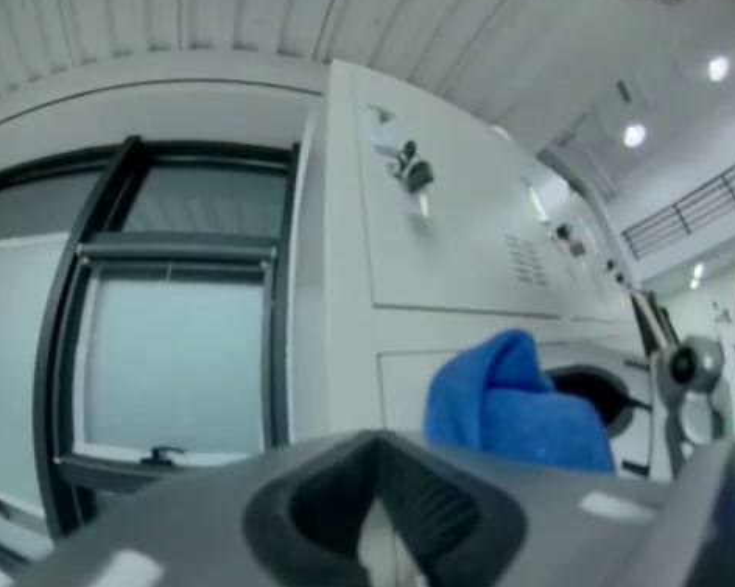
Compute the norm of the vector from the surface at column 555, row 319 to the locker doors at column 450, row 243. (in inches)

About 7 in

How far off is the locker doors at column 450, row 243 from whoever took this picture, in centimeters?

About 20 cm

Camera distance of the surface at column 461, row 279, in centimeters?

About 19 cm

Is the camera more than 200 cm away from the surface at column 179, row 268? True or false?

False

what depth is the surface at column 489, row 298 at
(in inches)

About 8 in

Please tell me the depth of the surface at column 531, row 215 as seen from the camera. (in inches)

About 12 in

